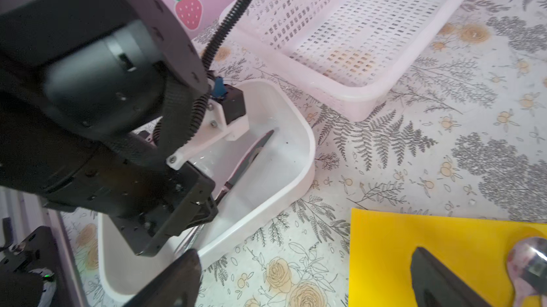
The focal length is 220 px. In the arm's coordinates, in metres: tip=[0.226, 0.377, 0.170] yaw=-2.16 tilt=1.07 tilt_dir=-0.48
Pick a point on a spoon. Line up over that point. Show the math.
Spoon: pixel (535, 256)
Where the gripper would land: (336, 280)
Gap right in the image ~ 0.169 m
Gap up in the image ~ 0.011 m
Image right, in the arm's axes = (cos(yaw), sin(yaw)) = (cos(-2.16), sin(-2.16)) = (-0.556, -0.831)
Image up, in the arm's axes = (-sin(yaw), cos(yaw)) = (0.831, -0.556)
Move = gap right * image right + gap up * image up = 0.169 * (-0.556, -0.831) + 0.011 * (0.831, -0.556) = (-0.085, -0.147) m
Target = tip + move = (0.226, 0.377) + (-0.085, -0.147) = (0.141, 0.230) m
Length of the move = sqrt((-0.085)**2 + (-0.147)**2) = 0.170 m
Lined up before moving (within 0.02 m)? 0.170 >= 0.02, so no
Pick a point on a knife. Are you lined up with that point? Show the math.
Knife: pixel (255, 149)
Where the gripper would land: (336, 280)
Gap right in the image ~ -0.099 m
Gap up in the image ~ 0.150 m
Image right, in the arm's axes = (cos(yaw), sin(yaw)) = (cos(-2.16), sin(-2.16)) = (-0.556, -0.831)
Image up, in the arm's axes = (-sin(yaw), cos(yaw)) = (0.831, -0.556)
Move = gap right * image right + gap up * image up = -0.099 * (-0.556, -0.831) + 0.150 * (0.831, -0.556) = (0.180, -0.001) m
Target = tip + move = (0.226, 0.377) + (0.180, -0.001) = (0.406, 0.376) m
Length of the move = sqrt(0.180**2 + (-0.001)**2) = 0.180 m
Lined up (within 0.02 m)? 0.180 >= 0.02, so no
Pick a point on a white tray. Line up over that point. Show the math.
White tray: pixel (277, 179)
Where the gripper would land: (336, 280)
Gap right in the image ~ -0.066 m
Gap up in the image ~ 0.106 m
Image right, in the arm's axes = (cos(yaw), sin(yaw)) = (cos(-2.16), sin(-2.16)) = (-0.556, -0.831)
Image up, in the arm's axes = (-sin(yaw), cos(yaw)) = (0.831, -0.556)
Move = gap right * image right + gap up * image up = -0.066 * (-0.556, -0.831) + 0.106 * (0.831, -0.556) = (0.125, -0.004) m
Target = tip + move = (0.226, 0.377) + (0.125, -0.004) = (0.351, 0.373) m
Length of the move = sqrt(0.125**2 + (-0.004)**2) = 0.125 m
Lined up before moving (within 0.02 m)? 0.125 >= 0.02, so no
